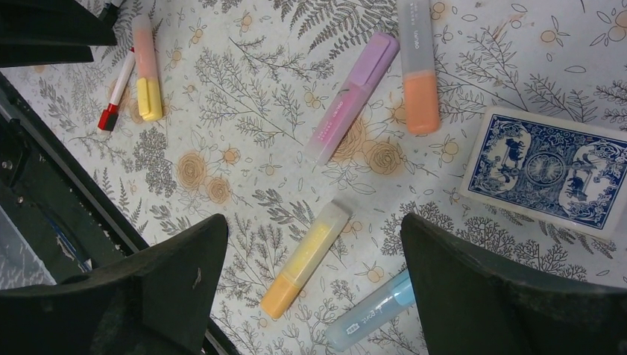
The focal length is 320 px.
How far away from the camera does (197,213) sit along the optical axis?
345mm

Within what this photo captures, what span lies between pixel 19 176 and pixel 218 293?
1.252 ft

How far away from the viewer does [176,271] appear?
0.095 m

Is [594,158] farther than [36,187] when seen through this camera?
No

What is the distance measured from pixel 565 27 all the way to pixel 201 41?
31.8 cm

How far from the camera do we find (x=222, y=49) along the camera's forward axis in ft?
1.085

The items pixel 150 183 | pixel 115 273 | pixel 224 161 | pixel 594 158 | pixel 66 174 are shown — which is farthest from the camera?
pixel 66 174

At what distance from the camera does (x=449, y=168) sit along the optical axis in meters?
0.246

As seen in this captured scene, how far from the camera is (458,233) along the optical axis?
0.244 m

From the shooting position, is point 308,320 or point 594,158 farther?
point 308,320

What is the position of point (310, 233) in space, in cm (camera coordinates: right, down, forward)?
(-0.3, 4.9, 28.0)

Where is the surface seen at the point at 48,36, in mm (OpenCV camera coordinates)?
(-201, -107, 244)

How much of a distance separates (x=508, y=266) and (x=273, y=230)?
0.243 m

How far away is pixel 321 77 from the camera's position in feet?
0.944

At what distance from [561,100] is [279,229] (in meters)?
0.243

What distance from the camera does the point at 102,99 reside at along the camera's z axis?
1.325 feet

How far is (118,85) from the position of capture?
380 millimetres

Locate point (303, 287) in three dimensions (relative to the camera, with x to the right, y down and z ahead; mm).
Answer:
(-10, 101, 295)

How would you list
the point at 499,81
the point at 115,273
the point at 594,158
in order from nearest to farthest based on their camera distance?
the point at 115,273 → the point at 594,158 → the point at 499,81

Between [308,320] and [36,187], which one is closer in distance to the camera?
[308,320]

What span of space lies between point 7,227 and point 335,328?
1.743ft

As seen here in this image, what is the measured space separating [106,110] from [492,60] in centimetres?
40.6

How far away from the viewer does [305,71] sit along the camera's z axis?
29.4cm
